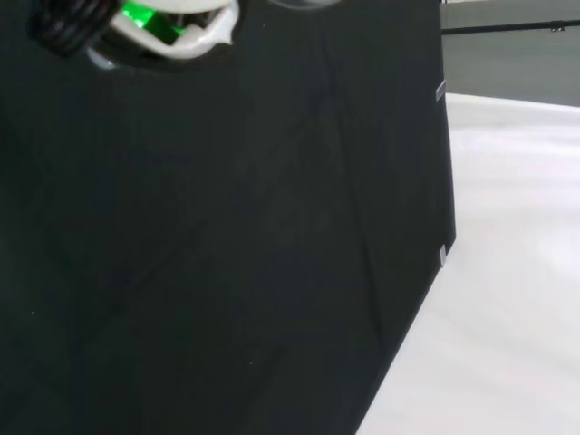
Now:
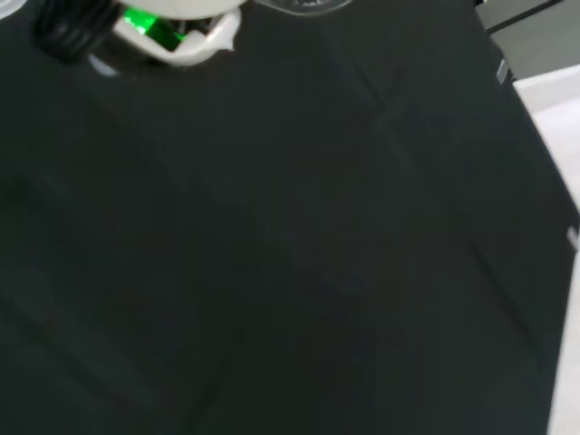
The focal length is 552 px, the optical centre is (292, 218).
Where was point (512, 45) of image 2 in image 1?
[451, 55]
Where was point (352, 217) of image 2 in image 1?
[272, 189]
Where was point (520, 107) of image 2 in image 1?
[443, 128]
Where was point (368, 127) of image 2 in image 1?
[314, 108]
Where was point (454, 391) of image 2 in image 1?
[303, 365]
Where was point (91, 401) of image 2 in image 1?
out of view
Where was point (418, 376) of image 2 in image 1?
[279, 346]
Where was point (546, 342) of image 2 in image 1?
[390, 338]
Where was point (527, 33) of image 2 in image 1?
[469, 48]
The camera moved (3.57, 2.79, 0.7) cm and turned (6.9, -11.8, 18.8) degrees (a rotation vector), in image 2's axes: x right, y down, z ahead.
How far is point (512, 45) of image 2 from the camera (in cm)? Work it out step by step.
Same point in image 1: (451, 55)
Lens distortion: small
With the camera's turn undone = (451, 55) rotated by (-6.9, 11.8, -18.8) degrees = (519, 52)
Parallax in x = 519 - 512 = 7 px, too small to triangulate
Depth by eye ~ 219.0 cm
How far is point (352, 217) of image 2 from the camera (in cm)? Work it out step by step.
Same point in image 1: (272, 189)
Lens distortion: small
With the camera's turn undone = (272, 189) rotated by (-6.9, 11.8, -18.8) degrees = (387, 244)
Parallax in x = 387 - 352 = 35 px
Pixels from centre = 387 - 292 = 95 px
Depth = (focal length * move right - pixels from centre * move ahead) / parallax = (552 * 3.57 - 95 * 0.7) / 35 = (1970.64 - 66.5) / 35 = 1904.14 / 35 = 54.4 cm
